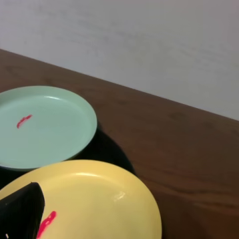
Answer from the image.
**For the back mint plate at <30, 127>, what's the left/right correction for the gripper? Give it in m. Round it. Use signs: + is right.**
-0.18

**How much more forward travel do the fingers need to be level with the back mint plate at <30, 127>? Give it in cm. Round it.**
23

